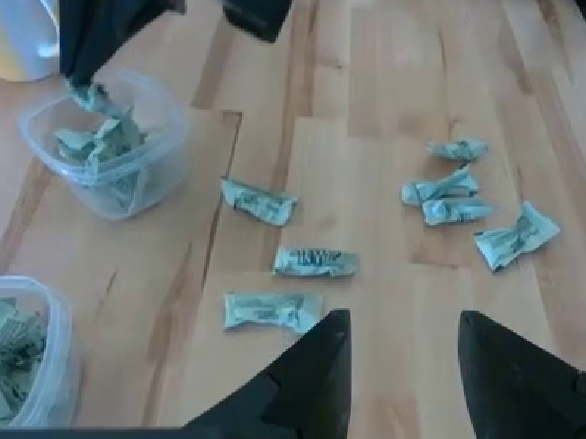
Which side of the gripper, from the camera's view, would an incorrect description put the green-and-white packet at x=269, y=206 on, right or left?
right
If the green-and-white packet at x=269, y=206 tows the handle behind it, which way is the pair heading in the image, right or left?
right
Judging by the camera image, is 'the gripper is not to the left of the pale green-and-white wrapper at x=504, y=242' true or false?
false
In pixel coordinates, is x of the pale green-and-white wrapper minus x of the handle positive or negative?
positive
